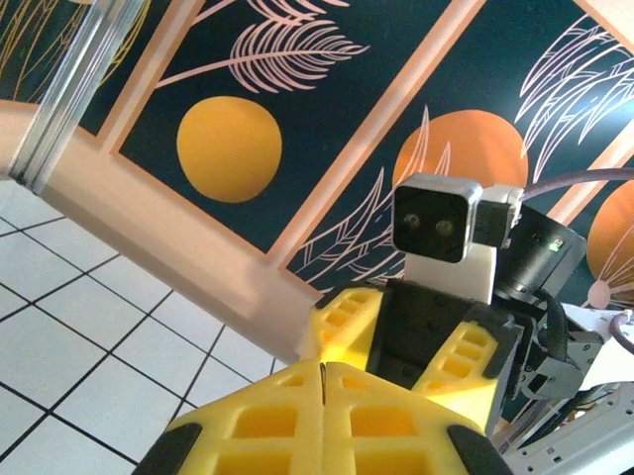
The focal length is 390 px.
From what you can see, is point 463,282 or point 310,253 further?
point 310,253

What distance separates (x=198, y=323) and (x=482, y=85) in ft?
1.915

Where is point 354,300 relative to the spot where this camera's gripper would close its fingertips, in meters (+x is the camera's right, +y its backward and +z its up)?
(0.020, -0.118, 0.002)

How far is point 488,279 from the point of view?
0.680 ft

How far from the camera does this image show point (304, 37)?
61.3cm

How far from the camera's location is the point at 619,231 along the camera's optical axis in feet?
2.220

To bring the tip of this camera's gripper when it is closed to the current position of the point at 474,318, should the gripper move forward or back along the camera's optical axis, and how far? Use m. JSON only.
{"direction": "forward", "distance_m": 0.095}

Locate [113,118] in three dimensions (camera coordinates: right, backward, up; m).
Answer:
(-0.338, -0.651, 0.204)

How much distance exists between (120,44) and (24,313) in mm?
440

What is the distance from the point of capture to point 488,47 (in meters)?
0.608

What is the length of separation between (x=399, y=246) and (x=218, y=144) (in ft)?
1.676

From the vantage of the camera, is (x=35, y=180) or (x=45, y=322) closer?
(x=45, y=322)

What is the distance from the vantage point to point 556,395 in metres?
0.290

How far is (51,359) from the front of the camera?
0.389 m

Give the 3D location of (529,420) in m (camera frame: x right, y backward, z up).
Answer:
(0.414, -0.749, -0.348)

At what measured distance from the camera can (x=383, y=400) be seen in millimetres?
72

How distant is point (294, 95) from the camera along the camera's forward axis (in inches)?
25.05

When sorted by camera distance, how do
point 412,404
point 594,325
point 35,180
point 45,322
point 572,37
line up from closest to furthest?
point 412,404
point 594,325
point 45,322
point 572,37
point 35,180

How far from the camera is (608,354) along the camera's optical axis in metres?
0.315

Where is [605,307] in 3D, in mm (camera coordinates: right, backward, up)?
(535, -713, -124)

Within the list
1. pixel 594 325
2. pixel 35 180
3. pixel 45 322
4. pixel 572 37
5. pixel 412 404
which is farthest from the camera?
pixel 35 180

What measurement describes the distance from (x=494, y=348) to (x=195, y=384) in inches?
16.34

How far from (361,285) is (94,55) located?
2.037 feet

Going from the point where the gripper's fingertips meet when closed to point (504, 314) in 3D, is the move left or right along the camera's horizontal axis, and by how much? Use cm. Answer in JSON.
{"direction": "right", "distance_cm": 9.2}

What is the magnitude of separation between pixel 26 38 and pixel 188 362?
477mm

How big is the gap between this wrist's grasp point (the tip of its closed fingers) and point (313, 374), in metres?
0.012

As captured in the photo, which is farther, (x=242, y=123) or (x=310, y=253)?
(x=310, y=253)
